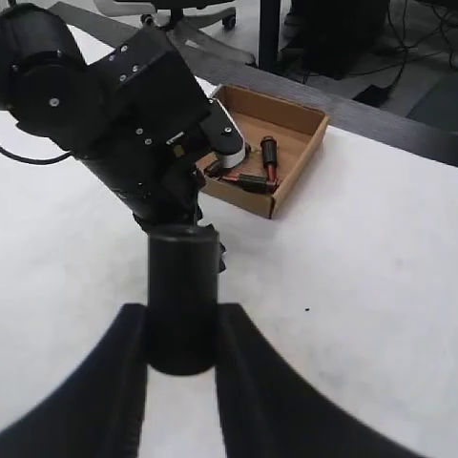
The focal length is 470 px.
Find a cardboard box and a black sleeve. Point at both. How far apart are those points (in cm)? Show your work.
Cardboard box: pixel (301, 162), depth: about 54.0 cm
Black sleeve: pixel (181, 295), depth: about 11.2 cm
Gap across the image: about 15.5 cm
Depth gap = 54.0 - 11.2 = 42.8 cm
Distance = sqrt(gap across the image^2 + depth gap^2) = sqrt(15.5^2 + 42.8^2) = 45.5 cm
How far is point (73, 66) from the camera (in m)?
0.309
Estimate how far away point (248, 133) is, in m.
0.634
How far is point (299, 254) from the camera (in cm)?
51.3
